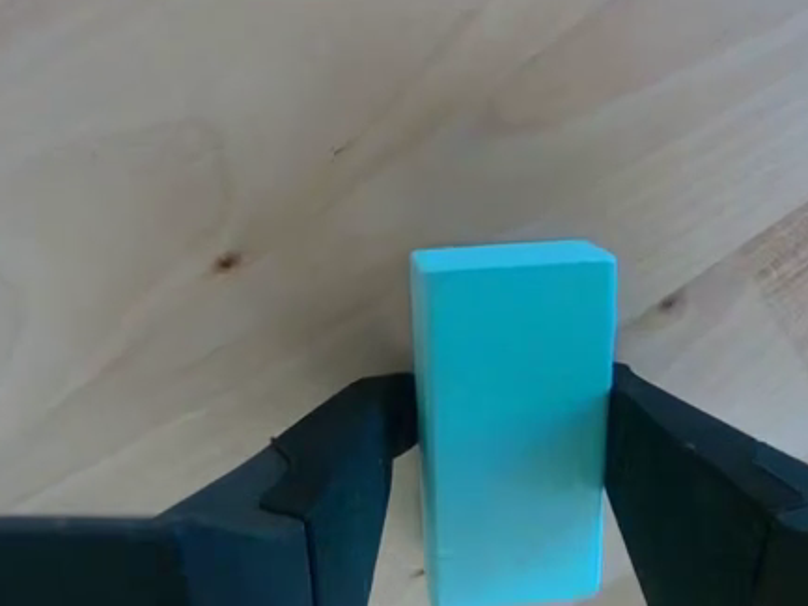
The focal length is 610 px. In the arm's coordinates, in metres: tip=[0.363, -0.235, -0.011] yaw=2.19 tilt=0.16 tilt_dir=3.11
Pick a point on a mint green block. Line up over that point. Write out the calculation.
Mint green block: pixel (512, 424)
Where the gripper would land: (484, 396)
Offset right in the image ≈ 0.001 m
Offset up in the image ≈ 0.004 m
Image right, in the arm's axes = (cos(yaw), sin(yaw)) = (cos(2.19), sin(2.19)) = (-0.580, 0.814)
Image up, in the arm's axes = (-sin(yaw), cos(yaw)) = (-0.814, -0.580)
Move = offset right * image right + offset up * image up = 0.001 * (-0.580, 0.814) + 0.004 * (-0.814, -0.580) = (-0.004, -0.002) m
Target = tip + move = (0.363, -0.235) + (-0.004, -0.002) = (0.359, -0.237) m
Length of the move = sqrt((-0.004)^2 + (-0.002)^2) = 0.004 m
Lined up before moving (within 0.02 m)? 0.004 < 0.02, so yes
